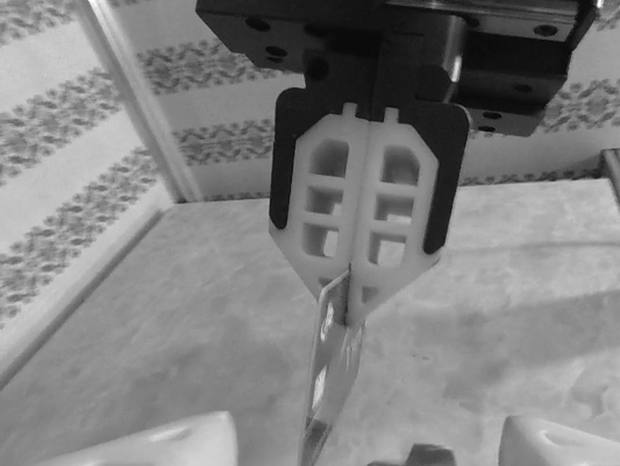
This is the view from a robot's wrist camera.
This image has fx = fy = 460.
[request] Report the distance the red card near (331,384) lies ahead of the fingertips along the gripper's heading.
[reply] approximately 37 millimetres
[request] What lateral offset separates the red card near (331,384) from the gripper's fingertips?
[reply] 11 millimetres left
